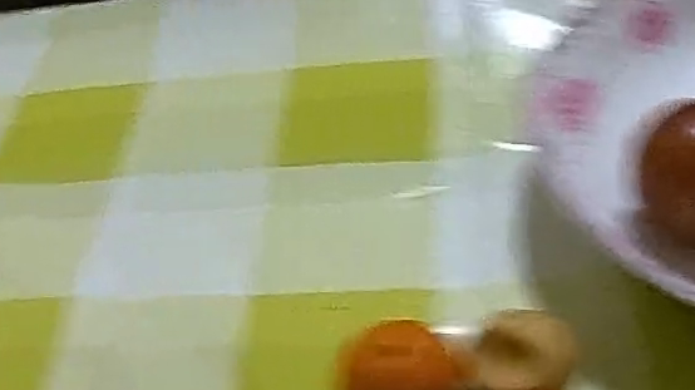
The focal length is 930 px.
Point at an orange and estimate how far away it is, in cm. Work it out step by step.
Position in the image: (399, 378)
Endpoints: (339, 381), (466, 381)
Span in the image = 466 - 339 = 127 px
True span: about 3.1 cm
Distance from the camera = focal length * true span / span in the image = 930 * 3.1 / 127 = 22.7 cm
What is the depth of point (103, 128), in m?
0.339
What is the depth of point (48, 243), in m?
0.300
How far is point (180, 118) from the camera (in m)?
0.337
